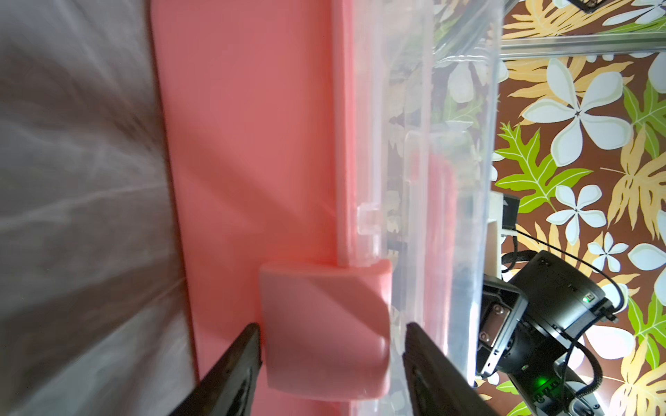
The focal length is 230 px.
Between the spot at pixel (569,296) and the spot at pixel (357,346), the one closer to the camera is the spot at pixel (357,346).
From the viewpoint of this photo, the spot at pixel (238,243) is 9.1 centimeters away.
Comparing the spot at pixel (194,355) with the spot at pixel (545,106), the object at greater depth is the spot at pixel (545,106).
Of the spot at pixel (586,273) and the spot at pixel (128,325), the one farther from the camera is the spot at pixel (586,273).
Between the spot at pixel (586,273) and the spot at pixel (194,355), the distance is 89.1 centimeters.
